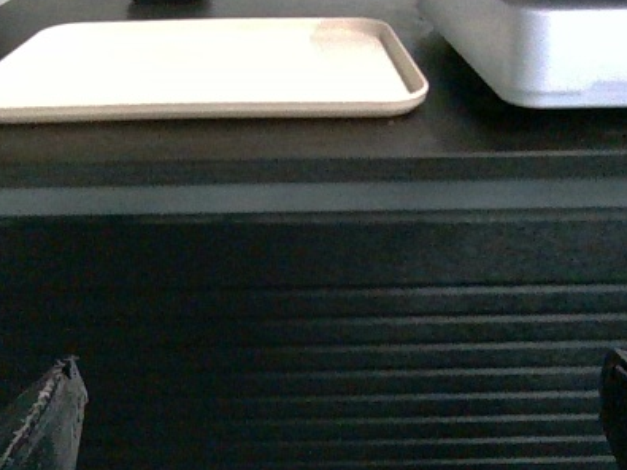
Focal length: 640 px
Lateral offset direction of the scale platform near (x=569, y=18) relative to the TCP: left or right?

right

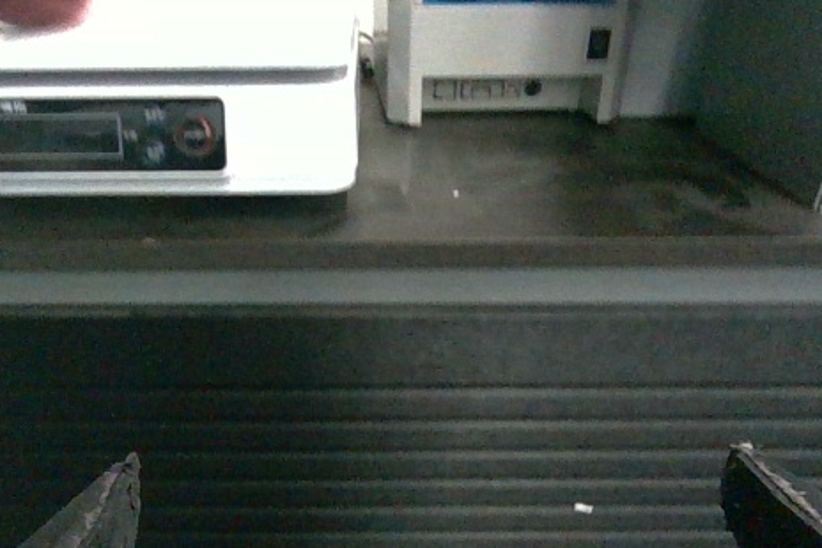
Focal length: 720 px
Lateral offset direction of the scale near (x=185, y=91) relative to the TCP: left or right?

left

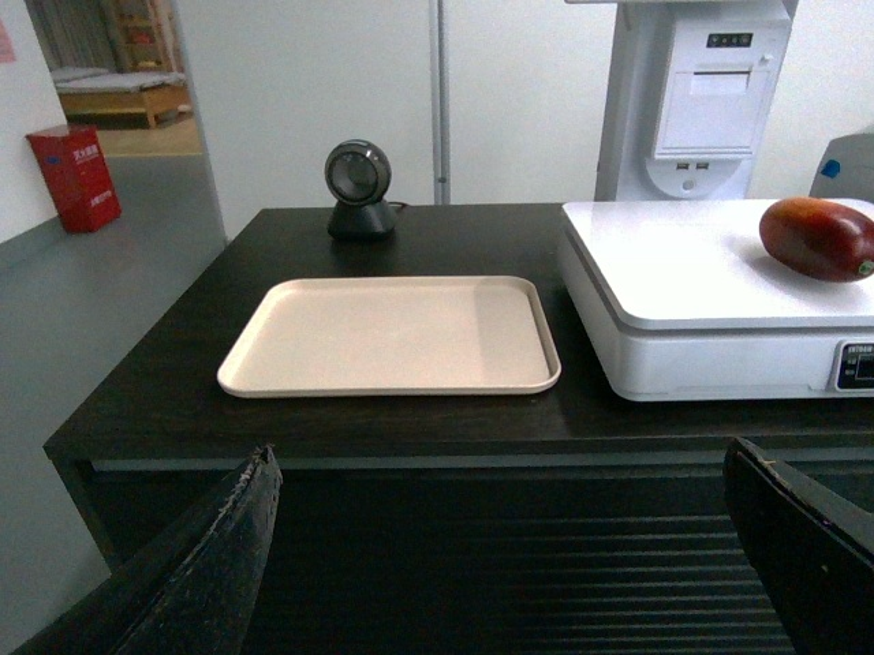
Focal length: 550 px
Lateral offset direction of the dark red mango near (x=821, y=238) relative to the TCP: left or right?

right

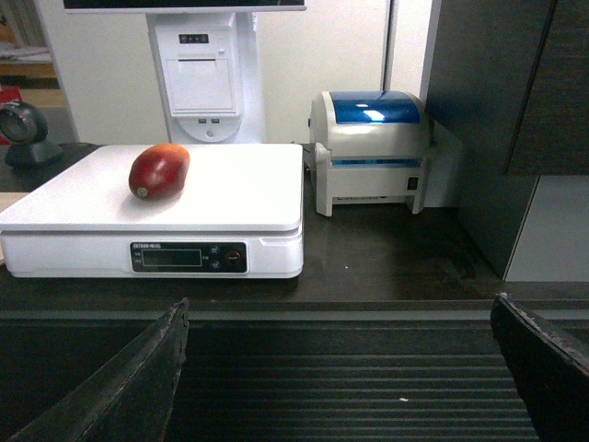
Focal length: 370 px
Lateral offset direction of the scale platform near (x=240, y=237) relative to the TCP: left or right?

left

